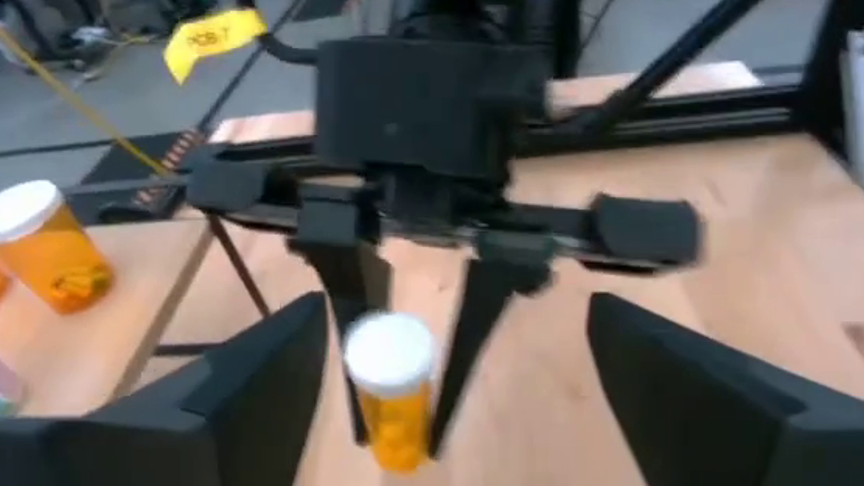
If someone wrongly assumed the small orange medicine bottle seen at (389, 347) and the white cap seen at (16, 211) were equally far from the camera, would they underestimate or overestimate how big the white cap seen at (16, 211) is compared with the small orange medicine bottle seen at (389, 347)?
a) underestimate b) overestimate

a

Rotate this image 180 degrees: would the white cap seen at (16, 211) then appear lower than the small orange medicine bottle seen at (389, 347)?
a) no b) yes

b

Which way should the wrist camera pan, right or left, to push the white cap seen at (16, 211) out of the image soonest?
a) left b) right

b

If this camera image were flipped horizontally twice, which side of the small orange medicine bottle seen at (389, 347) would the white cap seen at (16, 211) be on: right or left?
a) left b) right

a

